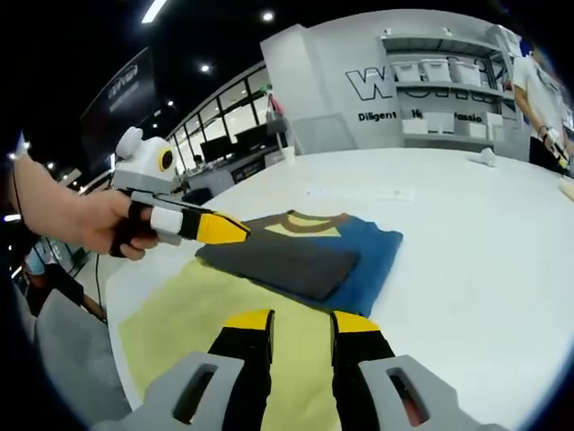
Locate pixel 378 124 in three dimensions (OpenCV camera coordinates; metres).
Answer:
(1.056, -1.328, 2.101)

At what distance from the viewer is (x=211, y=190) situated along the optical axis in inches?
95.91

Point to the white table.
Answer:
(484, 269)

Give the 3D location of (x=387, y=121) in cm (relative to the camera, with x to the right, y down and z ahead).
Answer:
(117.1, -134.8, 201.7)

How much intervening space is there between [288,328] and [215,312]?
0.106m

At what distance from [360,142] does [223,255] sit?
256.5cm

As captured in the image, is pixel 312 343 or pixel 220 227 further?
pixel 220 227

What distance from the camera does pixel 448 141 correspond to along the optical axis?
1601 mm

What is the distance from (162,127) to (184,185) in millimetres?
2518

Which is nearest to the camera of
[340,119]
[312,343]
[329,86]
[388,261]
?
[312,343]

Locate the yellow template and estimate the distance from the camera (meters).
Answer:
(188, 314), 0.218 meters

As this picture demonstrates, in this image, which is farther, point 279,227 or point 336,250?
point 279,227

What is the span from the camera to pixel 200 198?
8.140 ft

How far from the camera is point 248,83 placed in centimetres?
307.1

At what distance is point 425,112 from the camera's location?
56.61 inches

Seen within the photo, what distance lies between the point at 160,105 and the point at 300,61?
3730mm

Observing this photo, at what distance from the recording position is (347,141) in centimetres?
124.0

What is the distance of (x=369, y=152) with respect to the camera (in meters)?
0.814

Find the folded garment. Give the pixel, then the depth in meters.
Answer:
(305,260), 0.261 meters

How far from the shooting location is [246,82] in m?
3.065
